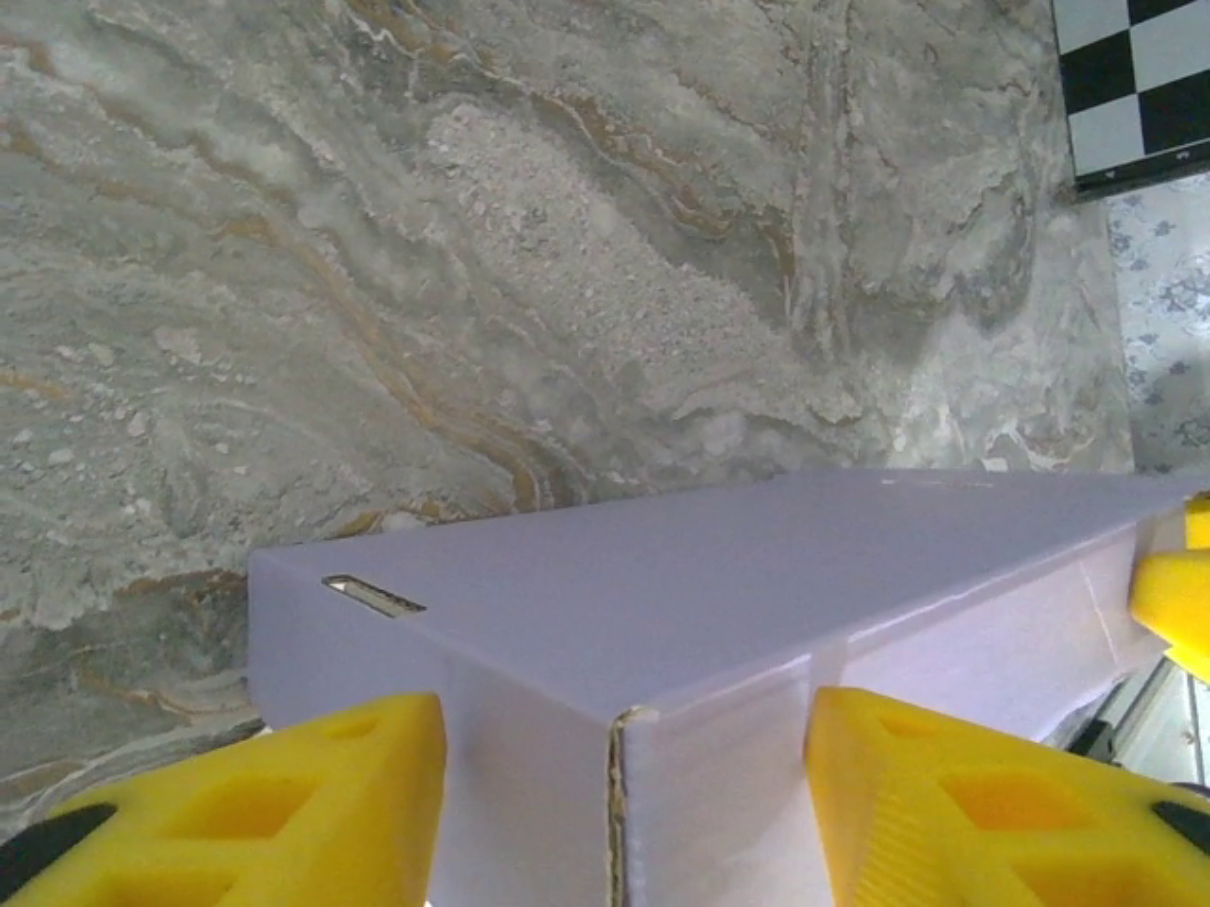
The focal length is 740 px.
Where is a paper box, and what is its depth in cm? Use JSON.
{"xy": [628, 656], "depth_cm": 9.4}
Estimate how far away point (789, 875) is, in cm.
9.2
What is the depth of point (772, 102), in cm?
30.9
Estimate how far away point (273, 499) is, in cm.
18.6
